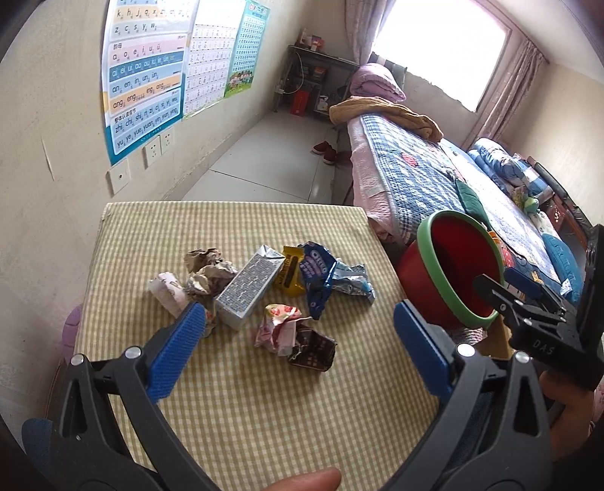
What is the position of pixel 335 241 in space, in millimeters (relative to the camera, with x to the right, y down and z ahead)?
(66, 8, 436)

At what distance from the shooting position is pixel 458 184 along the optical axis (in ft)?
2.737

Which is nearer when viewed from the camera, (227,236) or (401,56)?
(227,236)

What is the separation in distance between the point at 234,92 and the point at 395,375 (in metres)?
1.434

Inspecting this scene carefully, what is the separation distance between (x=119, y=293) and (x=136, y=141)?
552 millimetres

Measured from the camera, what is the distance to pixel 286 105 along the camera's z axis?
7.235ft

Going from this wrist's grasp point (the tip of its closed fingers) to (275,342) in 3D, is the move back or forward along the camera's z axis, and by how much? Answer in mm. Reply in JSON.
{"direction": "forward", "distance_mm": 130}

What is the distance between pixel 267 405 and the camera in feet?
0.737

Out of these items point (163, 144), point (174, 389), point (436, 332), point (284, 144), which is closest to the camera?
point (436, 332)

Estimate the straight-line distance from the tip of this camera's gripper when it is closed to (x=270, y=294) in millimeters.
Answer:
210

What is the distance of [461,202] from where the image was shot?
2.441ft

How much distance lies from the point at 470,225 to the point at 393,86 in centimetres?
184.5

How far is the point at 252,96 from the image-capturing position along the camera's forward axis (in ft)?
4.702

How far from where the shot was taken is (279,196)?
121.6cm

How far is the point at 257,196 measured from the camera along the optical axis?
1.175m

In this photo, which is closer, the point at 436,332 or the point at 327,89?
the point at 436,332

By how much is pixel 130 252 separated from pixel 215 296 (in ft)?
0.560

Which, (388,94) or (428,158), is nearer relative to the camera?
(428,158)

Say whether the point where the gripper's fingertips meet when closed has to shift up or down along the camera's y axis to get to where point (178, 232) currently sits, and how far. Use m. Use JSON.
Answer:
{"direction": "up", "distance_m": 0.042}

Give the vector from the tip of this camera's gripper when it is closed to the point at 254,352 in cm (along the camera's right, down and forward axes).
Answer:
(-5.8, 11.3, 13.6)

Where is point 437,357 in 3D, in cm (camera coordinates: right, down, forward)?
(5.1, 4.4, 6.6)

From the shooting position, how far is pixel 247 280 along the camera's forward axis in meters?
0.276

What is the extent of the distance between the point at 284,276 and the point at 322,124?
7.207 ft

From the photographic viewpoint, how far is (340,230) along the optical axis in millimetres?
465

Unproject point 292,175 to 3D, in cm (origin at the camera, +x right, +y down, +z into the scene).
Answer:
(-4.5, -37.2, 138.1)

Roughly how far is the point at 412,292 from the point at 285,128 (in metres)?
1.827

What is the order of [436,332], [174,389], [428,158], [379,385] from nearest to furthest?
[436,332] → [174,389] → [379,385] → [428,158]
